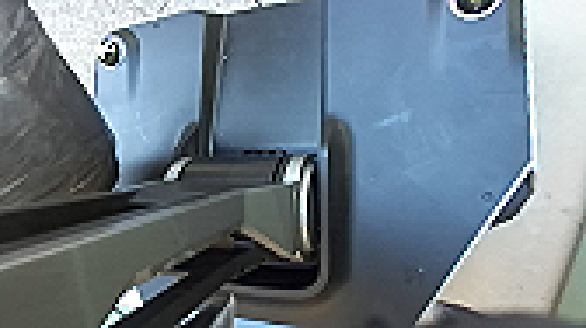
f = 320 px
So is the spot at pixel 277,148 further from the camera than 300 millimeters, would you say?
A. No
B. Yes
Answer:
B
hey which is further back, the spot at pixel 238,57 or the spot at pixel 402,22
A. the spot at pixel 238,57
B. the spot at pixel 402,22
Answer:
A
Quick one: depth of the spot at pixel 176,291?
A. 200 millimeters
B. 802 millimeters
C. 1606 millimeters
D. 401 millimeters
Answer:
A
As seen in the photo, which lies farther from the camera: the spot at pixel 284,218 or the spot at pixel 385,36?
A. the spot at pixel 284,218
B. the spot at pixel 385,36
Answer:
B
What's the camera's distance to the spot at pixel 465,15?
A. 371 millimeters
B. 760 millimeters
C. 181 millimeters
D. 88 millimeters
Answer:
A
